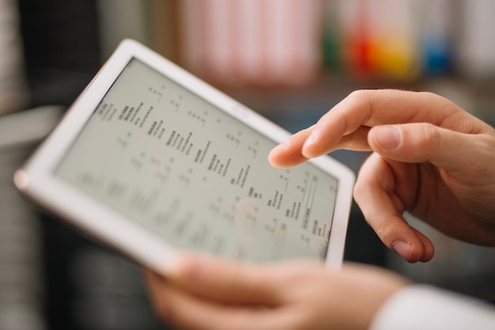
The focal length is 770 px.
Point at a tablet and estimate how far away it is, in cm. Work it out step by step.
Position in the image: (183, 172)
Edges: (50, 134), (346, 220)
Apparent size = √((346 − 50)² + (220 − 134)²) = 308 px
Physical size ≈ 21.5 cm
Depth = focal length × physical size / apparent size = 770 × 21.5 / 308 = 53.8 cm
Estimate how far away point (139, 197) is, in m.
0.482
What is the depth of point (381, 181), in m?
0.690
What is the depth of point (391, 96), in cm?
63.7
